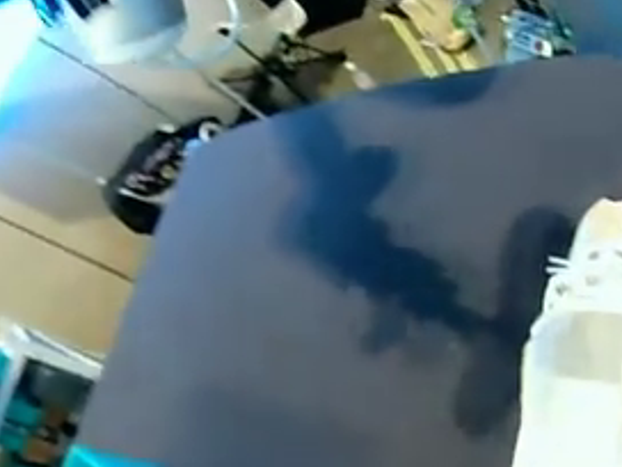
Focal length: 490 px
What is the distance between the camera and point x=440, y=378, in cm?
44.5 centimeters
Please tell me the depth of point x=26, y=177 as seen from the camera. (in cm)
191.8 centimeters
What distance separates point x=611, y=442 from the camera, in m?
0.288 meters
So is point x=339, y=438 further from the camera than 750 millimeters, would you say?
no
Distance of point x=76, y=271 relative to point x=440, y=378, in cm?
209.9 centimeters
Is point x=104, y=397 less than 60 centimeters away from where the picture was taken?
no
